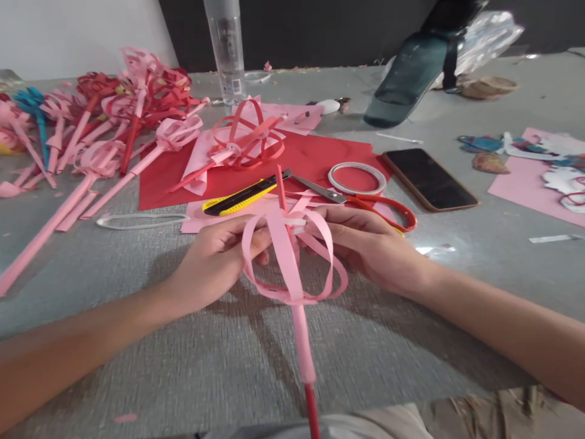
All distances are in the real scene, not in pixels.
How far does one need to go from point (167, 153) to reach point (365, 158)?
368mm

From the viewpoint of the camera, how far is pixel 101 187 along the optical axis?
27.0cm

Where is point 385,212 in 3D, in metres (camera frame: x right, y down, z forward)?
(0.131, -0.014, 0.306)

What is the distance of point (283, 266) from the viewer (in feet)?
0.474

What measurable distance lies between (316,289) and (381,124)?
0.461 meters

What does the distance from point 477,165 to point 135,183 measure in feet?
1.955

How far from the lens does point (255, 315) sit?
0.665 feet

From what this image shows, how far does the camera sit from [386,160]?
37.2cm

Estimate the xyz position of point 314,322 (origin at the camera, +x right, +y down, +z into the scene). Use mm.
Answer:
(22, 145, 209)

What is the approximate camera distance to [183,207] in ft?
0.881

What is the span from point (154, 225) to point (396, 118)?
0.525 metres

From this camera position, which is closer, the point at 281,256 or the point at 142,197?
the point at 281,256

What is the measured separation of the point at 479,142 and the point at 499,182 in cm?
13.3

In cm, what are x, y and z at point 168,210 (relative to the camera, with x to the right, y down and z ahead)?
(-18.9, -1.8, 26.2)

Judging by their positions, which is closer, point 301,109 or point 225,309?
point 225,309

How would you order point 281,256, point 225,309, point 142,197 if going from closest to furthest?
point 281,256 < point 225,309 < point 142,197

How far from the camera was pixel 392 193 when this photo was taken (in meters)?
0.334

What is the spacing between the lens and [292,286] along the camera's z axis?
147 millimetres

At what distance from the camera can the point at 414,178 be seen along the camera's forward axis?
1.548 ft

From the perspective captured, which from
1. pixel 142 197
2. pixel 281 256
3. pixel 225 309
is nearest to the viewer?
pixel 281 256

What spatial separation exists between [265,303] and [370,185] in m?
0.280

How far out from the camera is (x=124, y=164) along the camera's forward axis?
0.940 ft
